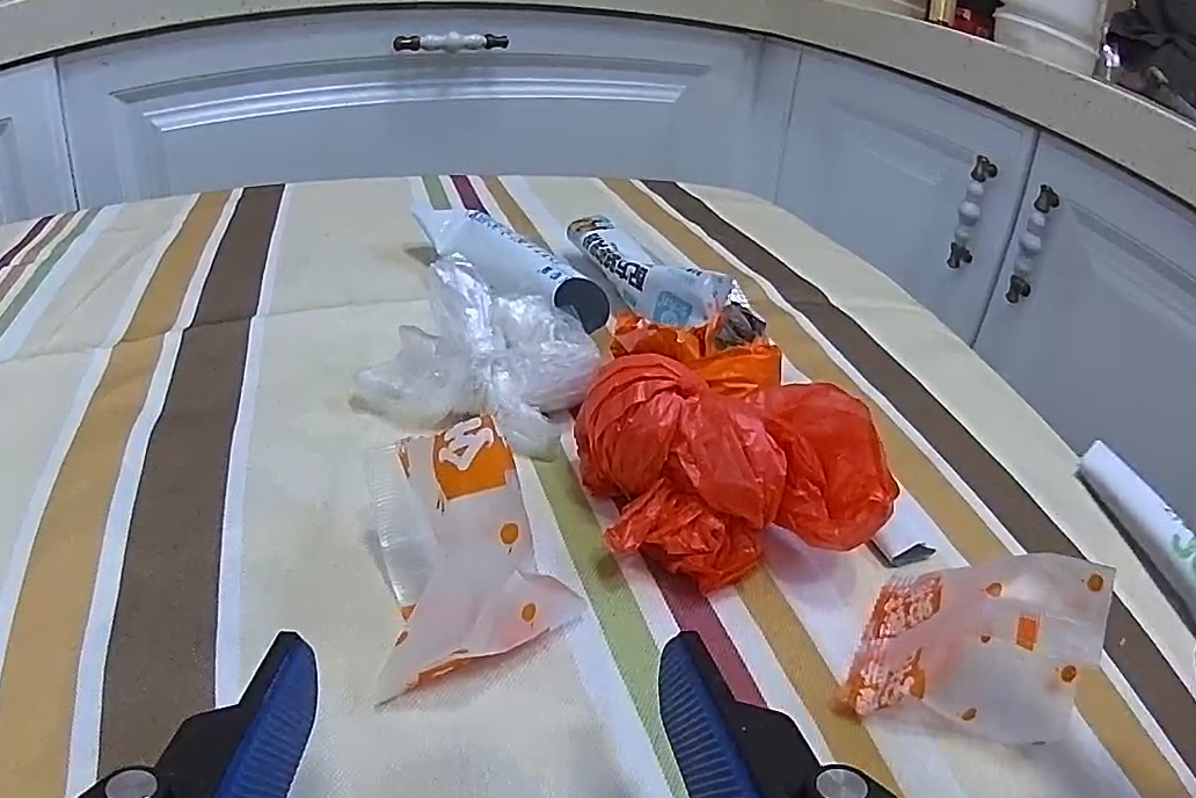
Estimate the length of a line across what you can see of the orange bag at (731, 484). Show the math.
Physical size ≈ 5.3 cm
Edge pixels: (713, 587), (749, 390)
Size in the image = √((749 − 713)² + (587 − 390)²) = 200 px
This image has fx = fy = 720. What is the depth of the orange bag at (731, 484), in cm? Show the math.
Distance from the camera = focal length × physical size ÷ size in the image = 720 × 5.3 ÷ 200 = 19.1 cm
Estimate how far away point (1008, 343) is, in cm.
54.9
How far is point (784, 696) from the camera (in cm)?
15.8
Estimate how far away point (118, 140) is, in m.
0.57
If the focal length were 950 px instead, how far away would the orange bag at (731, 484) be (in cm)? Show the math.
Distance from the camera = focal length × physical size ÷ size in the image = 950 × 5.3 ÷ 200 = 25.2 cm
